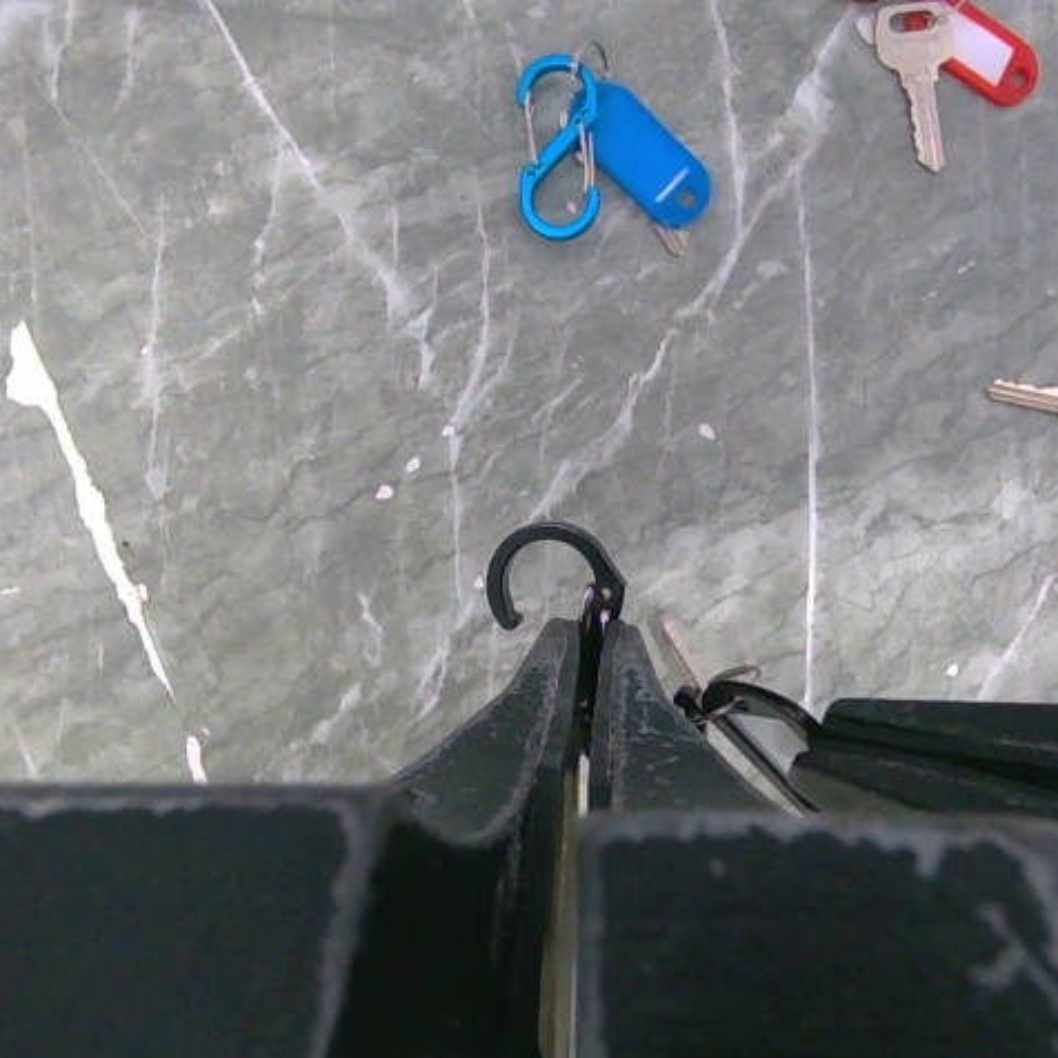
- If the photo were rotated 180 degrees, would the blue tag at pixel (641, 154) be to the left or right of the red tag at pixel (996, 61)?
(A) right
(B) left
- (A) right
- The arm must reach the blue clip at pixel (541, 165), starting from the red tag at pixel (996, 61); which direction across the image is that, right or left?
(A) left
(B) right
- (A) left
